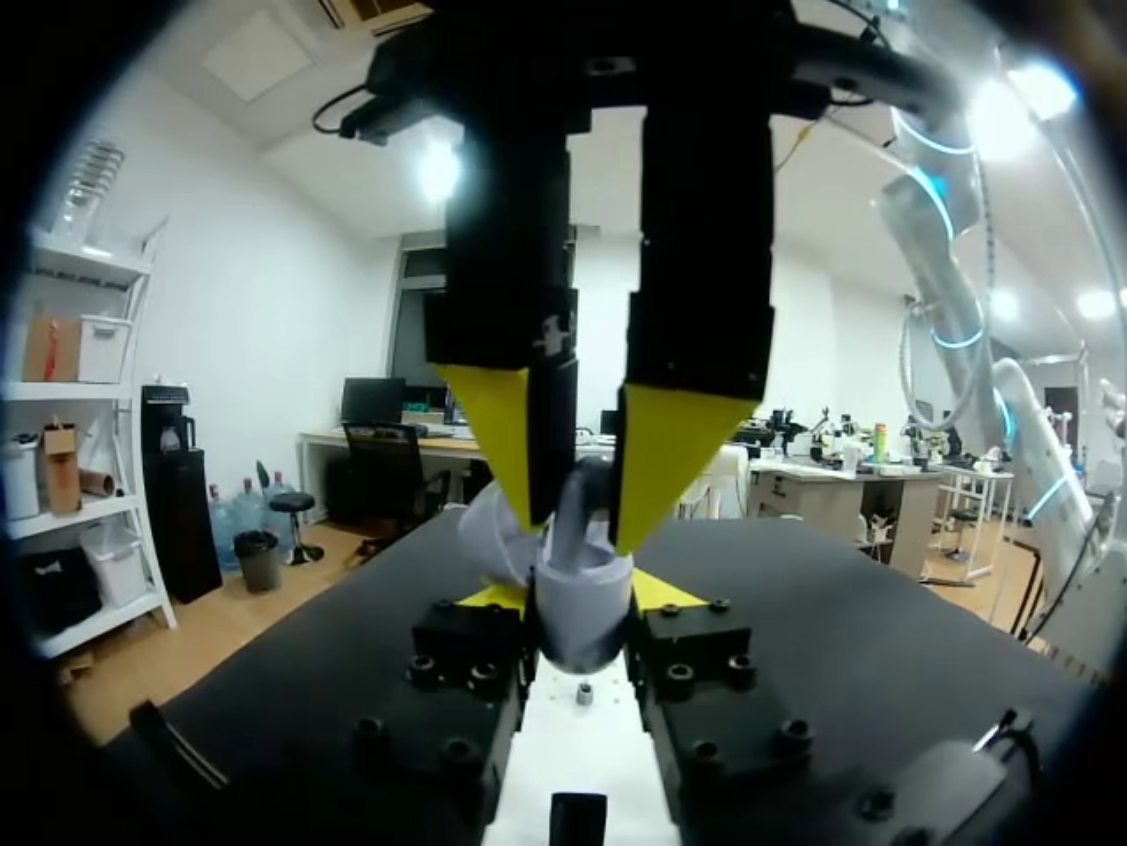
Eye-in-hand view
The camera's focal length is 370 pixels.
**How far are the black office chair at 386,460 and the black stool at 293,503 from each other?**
The estimated distance from the black stool at 293,503 to the black office chair at 386,460 is 27.0 inches.

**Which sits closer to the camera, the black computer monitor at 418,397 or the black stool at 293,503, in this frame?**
Between the black computer monitor at 418,397 and the black stool at 293,503, the lens is nearest to the black stool.

